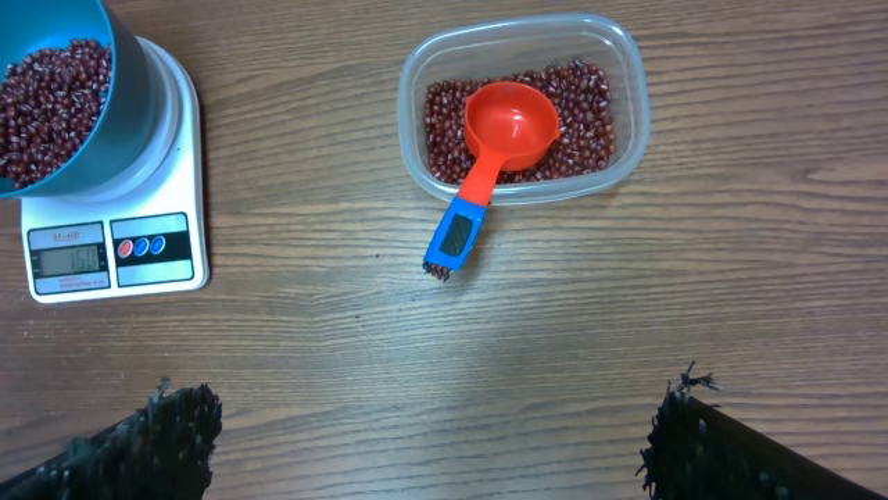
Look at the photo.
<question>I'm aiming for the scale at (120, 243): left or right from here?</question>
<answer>Left.</answer>
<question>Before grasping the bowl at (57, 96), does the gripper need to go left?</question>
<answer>Yes.</answer>
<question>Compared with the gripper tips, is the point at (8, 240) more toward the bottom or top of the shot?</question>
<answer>Top.</answer>
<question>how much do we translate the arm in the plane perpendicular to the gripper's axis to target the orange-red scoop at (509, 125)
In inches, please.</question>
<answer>Right 1.9 inches / up 0.6 inches.</answer>
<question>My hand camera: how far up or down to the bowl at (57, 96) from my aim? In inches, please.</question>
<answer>Up 1.3 inches.</answer>
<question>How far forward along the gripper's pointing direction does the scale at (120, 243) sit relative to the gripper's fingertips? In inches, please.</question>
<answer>Approximately 10.3 inches.</answer>
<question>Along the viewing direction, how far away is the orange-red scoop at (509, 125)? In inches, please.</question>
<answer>Approximately 13.1 inches.</answer>
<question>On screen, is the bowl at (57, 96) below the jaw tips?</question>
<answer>No.</answer>
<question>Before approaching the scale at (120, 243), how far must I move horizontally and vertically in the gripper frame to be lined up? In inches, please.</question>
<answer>Left 10.4 inches / down 3.1 inches.</answer>
